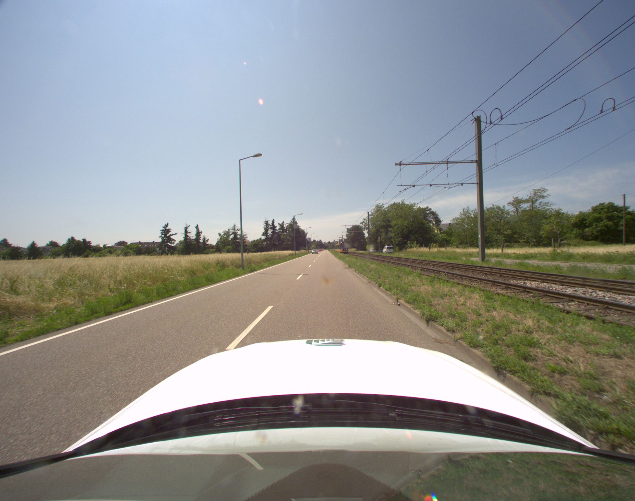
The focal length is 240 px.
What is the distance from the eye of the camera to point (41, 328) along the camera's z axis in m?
4.66

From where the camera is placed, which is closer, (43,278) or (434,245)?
(43,278)

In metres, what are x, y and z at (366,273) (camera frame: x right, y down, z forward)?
(2.39, 1.29, 12.77)

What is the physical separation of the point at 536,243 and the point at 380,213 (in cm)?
3846

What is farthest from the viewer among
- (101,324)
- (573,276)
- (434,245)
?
(434,245)

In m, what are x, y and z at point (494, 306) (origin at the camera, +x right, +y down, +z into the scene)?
(3.28, 1.07, 4.52)

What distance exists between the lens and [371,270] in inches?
526

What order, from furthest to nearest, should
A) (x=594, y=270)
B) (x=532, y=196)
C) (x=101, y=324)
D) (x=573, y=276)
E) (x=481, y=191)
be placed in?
(x=532, y=196)
(x=481, y=191)
(x=594, y=270)
(x=573, y=276)
(x=101, y=324)

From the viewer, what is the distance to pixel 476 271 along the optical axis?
43.0 ft

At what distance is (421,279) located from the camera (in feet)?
27.7

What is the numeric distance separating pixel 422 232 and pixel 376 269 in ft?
160

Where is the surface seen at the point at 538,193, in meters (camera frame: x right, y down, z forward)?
(47.19, -11.93, 51.83)

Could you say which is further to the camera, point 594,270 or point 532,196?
point 532,196

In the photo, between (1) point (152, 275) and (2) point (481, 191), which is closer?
(1) point (152, 275)

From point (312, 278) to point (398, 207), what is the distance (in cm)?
5270

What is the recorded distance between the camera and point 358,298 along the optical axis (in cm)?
725

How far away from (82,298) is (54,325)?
2640mm

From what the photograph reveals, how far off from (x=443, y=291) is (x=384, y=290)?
91.3 inches

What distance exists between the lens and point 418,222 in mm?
57827

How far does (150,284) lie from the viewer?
9.63 metres

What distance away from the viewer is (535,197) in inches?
2079

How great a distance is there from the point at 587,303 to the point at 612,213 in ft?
260

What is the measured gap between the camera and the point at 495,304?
4.58 meters
